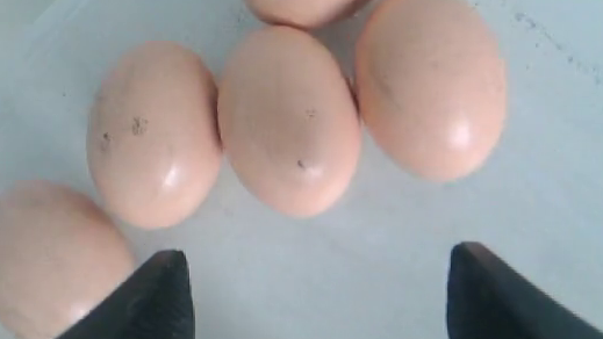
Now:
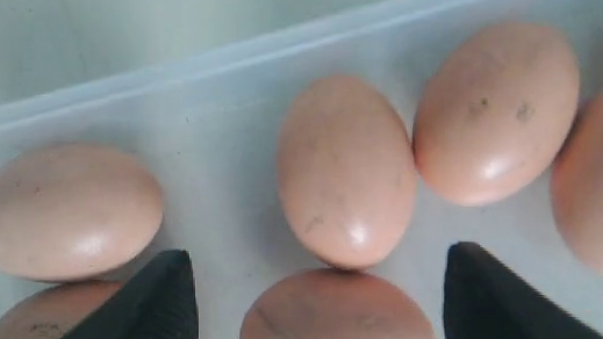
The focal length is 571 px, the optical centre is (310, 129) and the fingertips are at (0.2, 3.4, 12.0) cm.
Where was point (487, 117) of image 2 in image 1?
[114, 147]
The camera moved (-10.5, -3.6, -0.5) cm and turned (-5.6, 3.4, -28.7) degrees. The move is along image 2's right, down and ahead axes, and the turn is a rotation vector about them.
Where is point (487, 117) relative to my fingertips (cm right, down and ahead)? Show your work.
Match in image 1: (114, 147)
Lens distortion: small
Without the rotation = (114, 147) rotated by (5.6, -3.4, 28.7) degrees = (104, -15)
Parallax in x = 104 − 487 = -383 px
Pixels from centre = 104 − 310 = -206 px
Depth = (focal length × move right − pixels from centre × move ahead) / parallax = (571 × (-10.5) − (-206) × (-0.5)) / (-383) = (-5995.5 − 103) / (-383) = -6098.5 / (-383) = 15.9 cm
Right of the camera = (x − centre x) × depth / focal length = (487 − 310) × 15.9 / 571 = 4.9 cm
Down from the camera = (y − centre y) × depth / focal length = (117 − 129) × 15.9 / 571 = -0.3 cm
From the fingertips = (right, down, depth) − fingertips = (4.9, -0.3, 15.9) − (0.2, 3.4, 12.0) = (4.7, -3.7, 3.9) cm
If I closed now, would that point be between the fingertips? no
